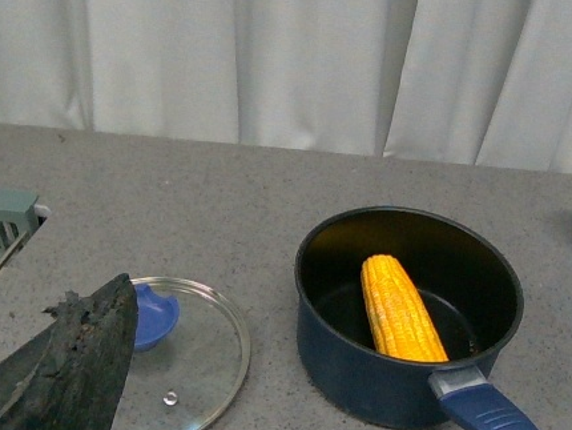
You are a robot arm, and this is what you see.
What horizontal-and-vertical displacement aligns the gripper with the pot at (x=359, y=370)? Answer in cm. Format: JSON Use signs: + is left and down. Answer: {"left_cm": -2.6, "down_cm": 20.8}
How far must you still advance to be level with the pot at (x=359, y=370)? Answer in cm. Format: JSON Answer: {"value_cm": 16.7}
